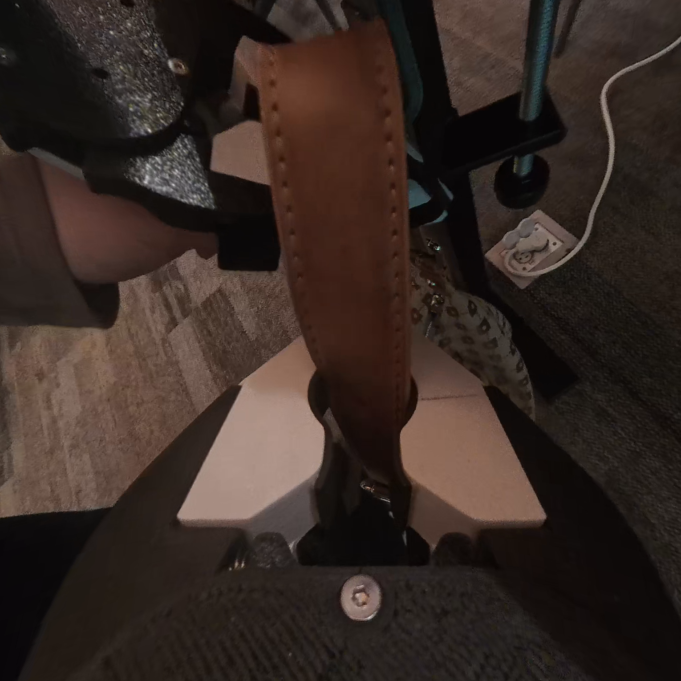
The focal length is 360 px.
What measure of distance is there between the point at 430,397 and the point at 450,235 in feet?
1.541

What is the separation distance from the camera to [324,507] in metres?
0.076

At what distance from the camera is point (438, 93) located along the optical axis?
327 millimetres

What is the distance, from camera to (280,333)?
102.6 centimetres

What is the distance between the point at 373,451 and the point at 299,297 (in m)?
0.048

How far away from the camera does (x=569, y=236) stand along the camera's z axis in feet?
2.427

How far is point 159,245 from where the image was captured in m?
0.145

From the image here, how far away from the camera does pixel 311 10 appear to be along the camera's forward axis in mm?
1364

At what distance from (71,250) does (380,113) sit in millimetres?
128

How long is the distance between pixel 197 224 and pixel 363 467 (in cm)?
9.3

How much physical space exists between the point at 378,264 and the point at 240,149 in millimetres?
78

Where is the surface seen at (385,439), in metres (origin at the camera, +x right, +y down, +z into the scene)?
(0.013, 0.027, 0.096)

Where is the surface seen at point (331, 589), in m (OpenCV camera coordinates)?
(-0.001, 0.036, 0.050)

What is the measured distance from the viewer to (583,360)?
66.8 centimetres

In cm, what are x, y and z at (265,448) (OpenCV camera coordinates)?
(-1.6, 2.4, 7.8)

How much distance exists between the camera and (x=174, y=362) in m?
1.178

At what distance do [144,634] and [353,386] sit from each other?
59 millimetres

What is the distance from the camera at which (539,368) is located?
0.695 metres
